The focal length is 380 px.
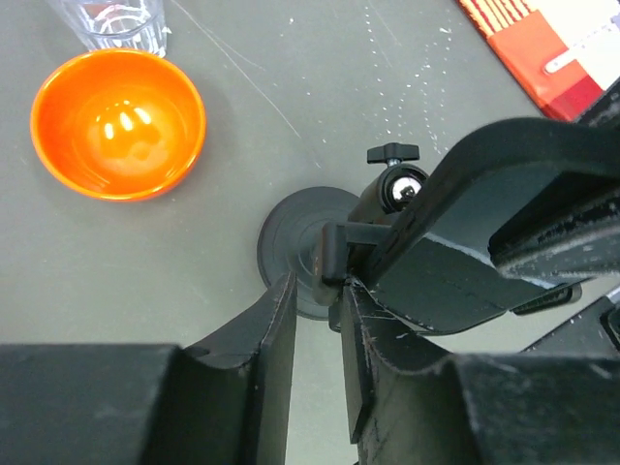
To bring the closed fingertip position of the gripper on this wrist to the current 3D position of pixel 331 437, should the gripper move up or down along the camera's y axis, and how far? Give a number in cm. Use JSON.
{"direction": "down", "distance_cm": 14.3}

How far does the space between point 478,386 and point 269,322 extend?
2.66 inches

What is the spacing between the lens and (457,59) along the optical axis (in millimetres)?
388

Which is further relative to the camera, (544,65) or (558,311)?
(544,65)

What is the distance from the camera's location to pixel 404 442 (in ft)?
0.17

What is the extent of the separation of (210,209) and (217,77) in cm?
12.3

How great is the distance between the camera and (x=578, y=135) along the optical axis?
73 millimetres

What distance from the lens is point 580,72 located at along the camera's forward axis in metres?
0.41

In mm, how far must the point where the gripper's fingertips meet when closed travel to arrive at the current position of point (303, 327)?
172

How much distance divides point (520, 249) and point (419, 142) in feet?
0.93

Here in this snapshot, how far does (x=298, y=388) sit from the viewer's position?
30.1 centimetres

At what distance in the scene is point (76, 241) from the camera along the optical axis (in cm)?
29.2

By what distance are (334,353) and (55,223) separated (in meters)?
0.24

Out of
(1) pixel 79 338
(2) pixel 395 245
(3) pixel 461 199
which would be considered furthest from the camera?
(1) pixel 79 338

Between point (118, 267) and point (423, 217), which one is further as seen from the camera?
point (118, 267)

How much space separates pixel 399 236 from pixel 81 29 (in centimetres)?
31.2

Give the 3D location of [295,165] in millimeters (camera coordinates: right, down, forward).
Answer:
(-17, -60, 336)

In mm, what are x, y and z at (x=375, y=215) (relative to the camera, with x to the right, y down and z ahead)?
(26, -8, 162)

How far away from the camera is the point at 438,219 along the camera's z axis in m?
0.09

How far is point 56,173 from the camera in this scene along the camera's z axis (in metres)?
0.24

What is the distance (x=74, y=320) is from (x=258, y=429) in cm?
27.7

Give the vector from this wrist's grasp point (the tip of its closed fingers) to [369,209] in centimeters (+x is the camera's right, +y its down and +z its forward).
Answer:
(2.3, -3.0, 1.9)

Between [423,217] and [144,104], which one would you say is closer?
[423,217]

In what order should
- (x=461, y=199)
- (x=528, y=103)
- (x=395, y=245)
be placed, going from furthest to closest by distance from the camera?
(x=528, y=103), (x=395, y=245), (x=461, y=199)

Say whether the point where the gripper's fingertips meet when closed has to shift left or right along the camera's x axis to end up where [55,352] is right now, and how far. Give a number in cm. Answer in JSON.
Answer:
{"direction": "left", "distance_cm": 2.5}

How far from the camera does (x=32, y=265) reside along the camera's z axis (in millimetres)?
283

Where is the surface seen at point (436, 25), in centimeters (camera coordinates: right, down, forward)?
(12.7, -21.7, 39.2)
